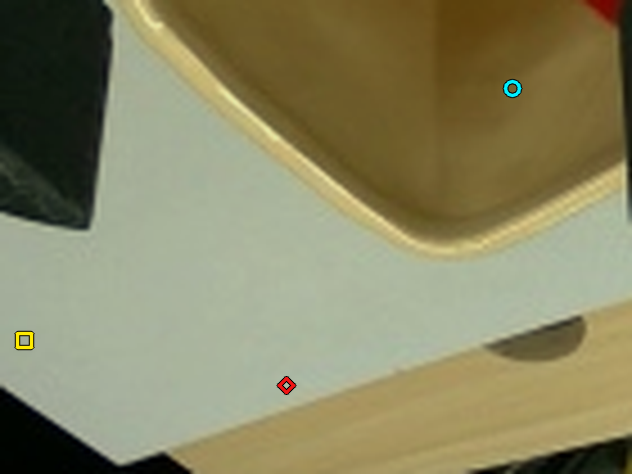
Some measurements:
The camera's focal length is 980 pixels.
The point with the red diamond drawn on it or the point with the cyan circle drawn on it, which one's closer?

The point with the cyan circle drawn on it sits closer.

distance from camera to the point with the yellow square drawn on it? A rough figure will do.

The camera is 46 cm from the point with the yellow square drawn on it.

